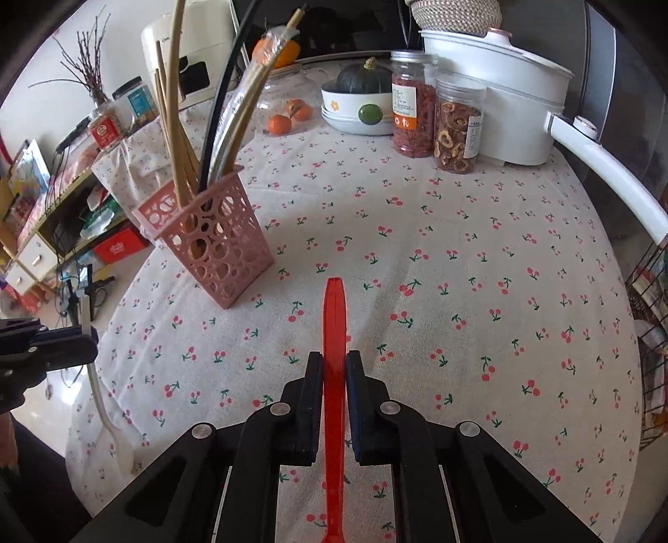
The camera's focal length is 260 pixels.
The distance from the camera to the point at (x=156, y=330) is 20.8 cm.
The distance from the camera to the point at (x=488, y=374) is 15.1 cm.
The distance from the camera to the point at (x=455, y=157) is 25.4 cm.
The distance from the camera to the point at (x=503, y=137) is 23.1 cm.
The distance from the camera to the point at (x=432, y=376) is 15.8 cm.
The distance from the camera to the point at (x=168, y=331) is 20.6 cm.
